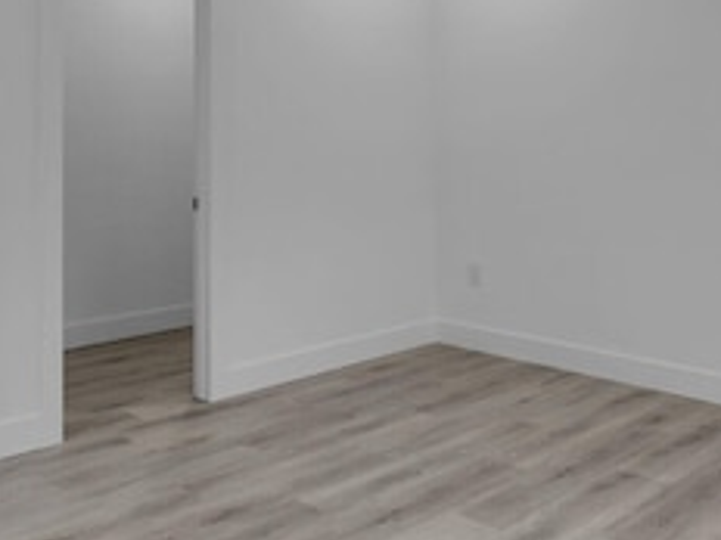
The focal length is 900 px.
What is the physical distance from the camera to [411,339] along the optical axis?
515 centimetres

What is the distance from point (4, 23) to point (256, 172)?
1332 mm

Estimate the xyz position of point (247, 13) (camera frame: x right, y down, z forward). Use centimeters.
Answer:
(-53, -122, 416)

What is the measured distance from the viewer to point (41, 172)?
11.7 feet

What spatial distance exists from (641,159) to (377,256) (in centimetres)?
150

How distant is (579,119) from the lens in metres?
4.44

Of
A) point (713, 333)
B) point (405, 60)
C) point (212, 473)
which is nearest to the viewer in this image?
point (212, 473)

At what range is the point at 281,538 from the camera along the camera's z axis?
290cm

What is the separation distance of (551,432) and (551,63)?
1.88 meters

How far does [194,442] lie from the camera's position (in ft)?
12.3

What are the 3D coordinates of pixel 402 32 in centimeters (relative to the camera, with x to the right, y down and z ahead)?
(24, -133, 488)

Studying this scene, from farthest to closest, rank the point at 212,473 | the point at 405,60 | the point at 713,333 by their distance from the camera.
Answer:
the point at 405,60 → the point at 713,333 → the point at 212,473

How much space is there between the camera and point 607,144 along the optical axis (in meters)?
4.35

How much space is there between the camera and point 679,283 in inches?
164

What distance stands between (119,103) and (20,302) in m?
2.17

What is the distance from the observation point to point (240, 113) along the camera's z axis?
4192 millimetres

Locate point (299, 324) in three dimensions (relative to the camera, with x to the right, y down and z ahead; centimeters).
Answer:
(-29, 24, 460)

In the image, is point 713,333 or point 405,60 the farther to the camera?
point 405,60

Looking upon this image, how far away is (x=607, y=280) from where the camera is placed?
445 centimetres

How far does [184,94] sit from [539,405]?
3.01 metres

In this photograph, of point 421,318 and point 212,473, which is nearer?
point 212,473

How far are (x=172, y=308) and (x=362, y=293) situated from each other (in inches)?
58.8

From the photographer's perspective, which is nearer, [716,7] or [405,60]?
[716,7]
